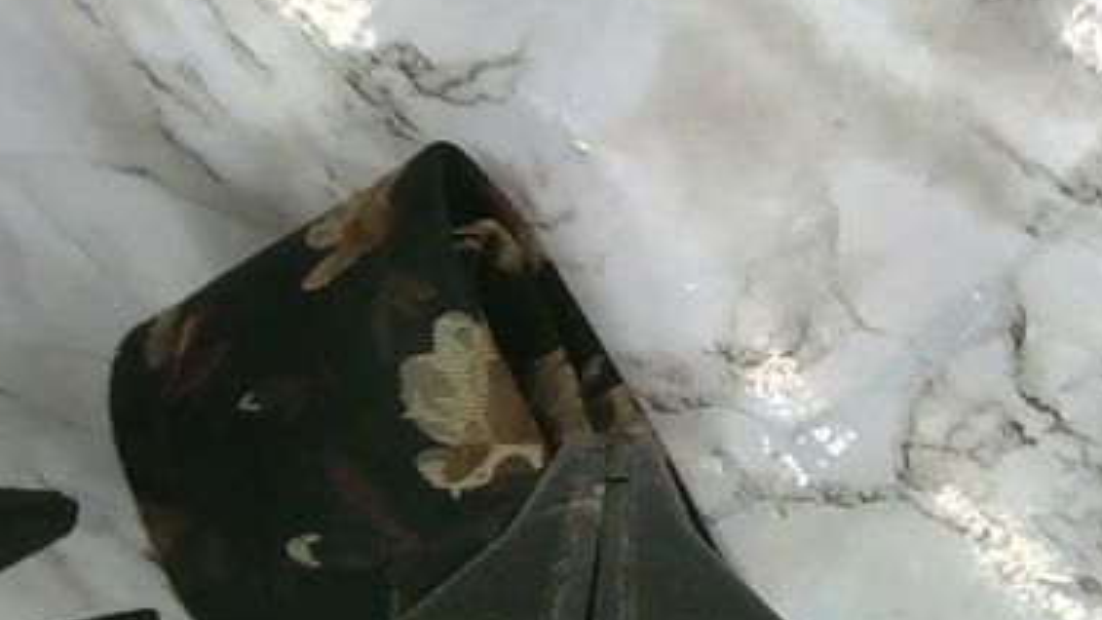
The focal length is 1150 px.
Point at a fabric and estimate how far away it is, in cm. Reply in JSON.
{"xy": [337, 422], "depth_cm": 18.7}
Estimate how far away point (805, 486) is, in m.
0.239
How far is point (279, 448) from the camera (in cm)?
18.8
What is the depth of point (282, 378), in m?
0.189
